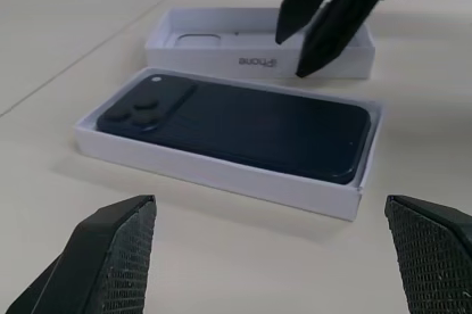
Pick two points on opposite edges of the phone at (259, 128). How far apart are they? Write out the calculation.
True size ≈ 15.5 cm
Edges: (114, 103), (363, 147)
Size in pixels = √((363 - 114)² + (147 - 103)²) = 253 px
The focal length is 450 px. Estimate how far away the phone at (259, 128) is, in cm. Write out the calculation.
Distance from the camera = focal length · true size / size in pixels = 450 · 15.5 / 253 = 27.6 cm
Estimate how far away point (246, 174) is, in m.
0.24
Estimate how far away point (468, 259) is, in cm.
7.1
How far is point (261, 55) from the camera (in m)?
0.35
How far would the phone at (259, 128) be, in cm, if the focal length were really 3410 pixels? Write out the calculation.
Distance from the camera = focal length · true size / size in pixels = 3410 · 15.5 / 253 = 208.9 cm
